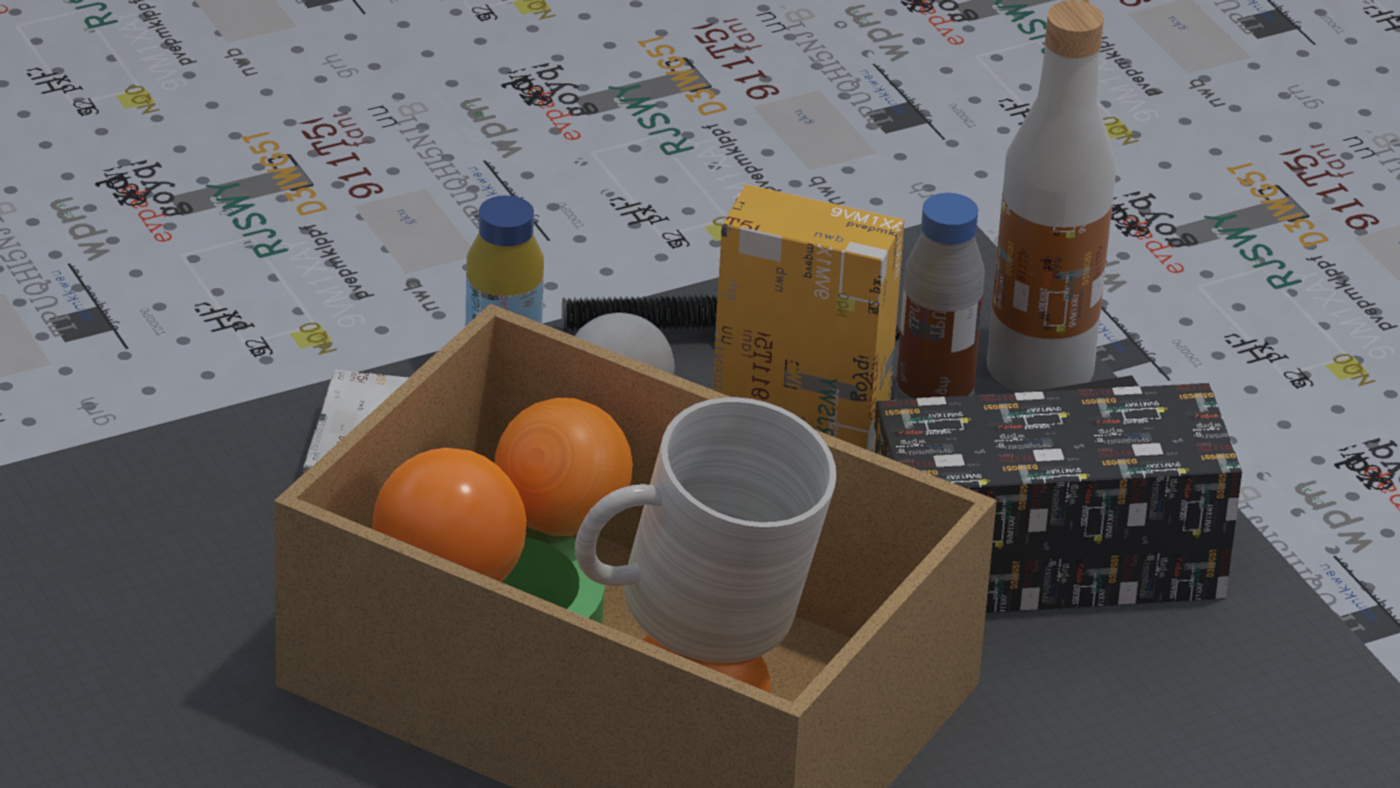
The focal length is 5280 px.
Q1. Estimate the distance that separates the box at 1085,488 and the bottle at 1055,218. Tell me briefly.
A1. Around 19 centimetres, point to point.

Q2. i need the depth for the mug at 720,529
Answer in a sentence.
A2. The mug at 720,529 sits about 254 centimetres away.

Q3. depth of the box at 1085,488
Answer in a sentence.
A3. I'd estimate 272 centimetres.

Q4. Depth estimate for the bottle at 1055,218, please. Tell me briefly.
A4. About 284 centimetres.

Q5. Please report the distance between the lens and the spot at pixel 363,669. Answer in a sentence.
A5. I'd say 265 centimetres.

Q6. What is the distance between the spot at pixel 762,646 and the mug at 720,529, measured point to point? Tell me briefly.
A6. Approximately 9 centimetres.

